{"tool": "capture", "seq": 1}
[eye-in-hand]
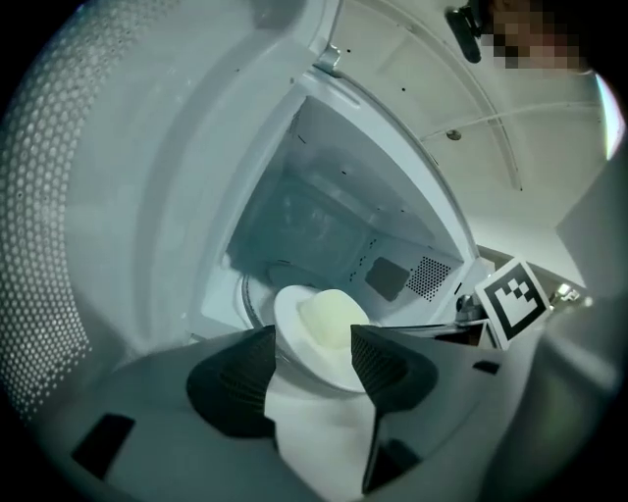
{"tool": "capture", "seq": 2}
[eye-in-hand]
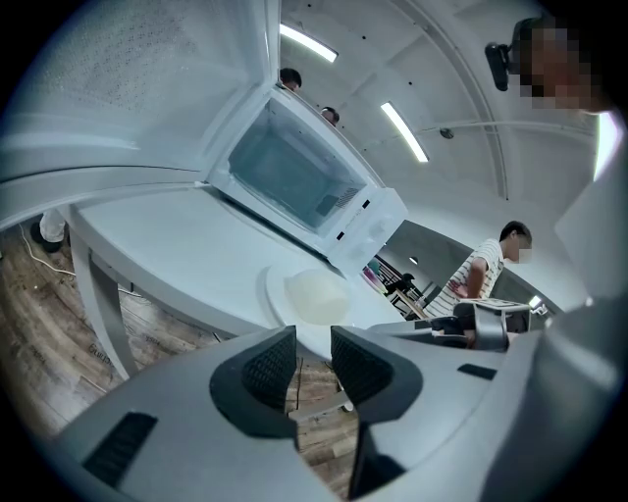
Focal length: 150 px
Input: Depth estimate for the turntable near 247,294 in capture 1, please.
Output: Around 145 mm.
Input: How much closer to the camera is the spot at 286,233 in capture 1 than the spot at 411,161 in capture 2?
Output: 2573 mm.
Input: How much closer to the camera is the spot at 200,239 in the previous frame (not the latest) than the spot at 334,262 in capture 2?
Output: 301 mm.
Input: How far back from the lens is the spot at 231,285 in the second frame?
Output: Around 119 mm.
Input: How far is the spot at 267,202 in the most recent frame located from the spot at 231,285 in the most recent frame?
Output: Around 218 mm.
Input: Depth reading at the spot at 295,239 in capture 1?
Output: Around 356 mm.
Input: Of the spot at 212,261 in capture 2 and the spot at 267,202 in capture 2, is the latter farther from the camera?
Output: Yes.
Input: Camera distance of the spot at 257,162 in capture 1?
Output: Around 76 mm.
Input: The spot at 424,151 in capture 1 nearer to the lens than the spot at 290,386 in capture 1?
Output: Yes.
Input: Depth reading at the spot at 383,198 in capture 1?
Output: Around 219 mm.
